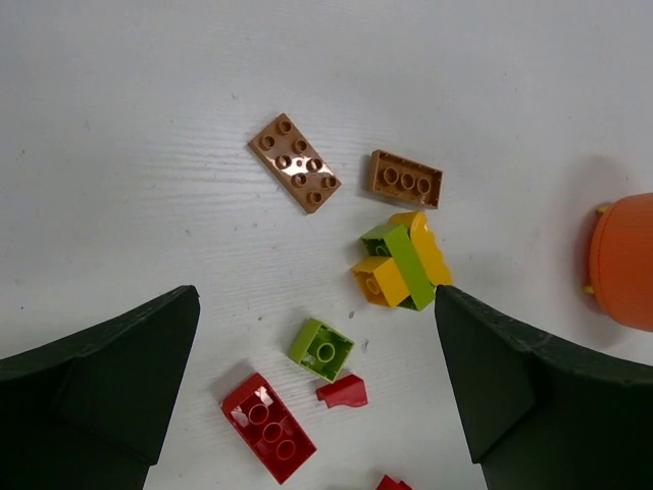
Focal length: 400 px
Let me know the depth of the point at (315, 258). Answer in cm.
About 28.7 cm

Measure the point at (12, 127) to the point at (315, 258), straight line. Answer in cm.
About 18.9 cm

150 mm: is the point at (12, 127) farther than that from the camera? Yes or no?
Yes

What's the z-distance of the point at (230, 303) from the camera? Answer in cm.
About 26.0 cm

